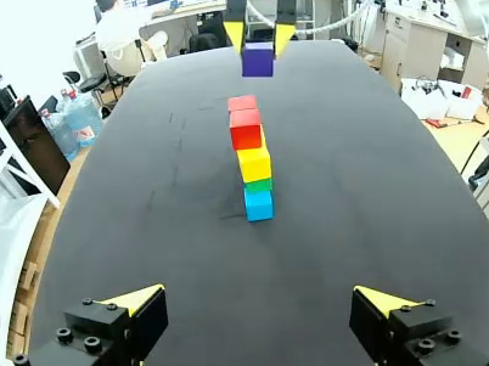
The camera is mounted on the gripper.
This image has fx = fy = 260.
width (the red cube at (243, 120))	30 mm
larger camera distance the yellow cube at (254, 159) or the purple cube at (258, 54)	the yellow cube
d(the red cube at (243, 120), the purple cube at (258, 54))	69 mm
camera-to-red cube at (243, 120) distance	246 mm
